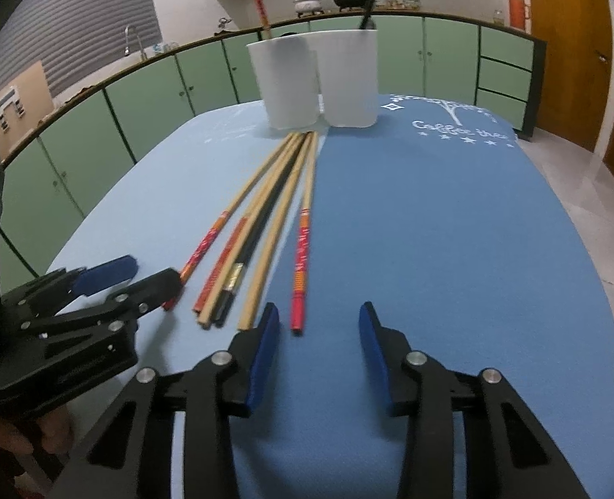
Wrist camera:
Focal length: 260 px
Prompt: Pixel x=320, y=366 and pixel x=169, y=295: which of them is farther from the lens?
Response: pixel x=169, y=295

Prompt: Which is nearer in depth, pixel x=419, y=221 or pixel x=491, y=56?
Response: pixel x=419, y=221

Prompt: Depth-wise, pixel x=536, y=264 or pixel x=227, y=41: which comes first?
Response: pixel x=536, y=264

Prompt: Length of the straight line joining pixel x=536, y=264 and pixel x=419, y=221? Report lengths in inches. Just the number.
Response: 3.7

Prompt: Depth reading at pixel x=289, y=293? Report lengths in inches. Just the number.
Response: 5.7

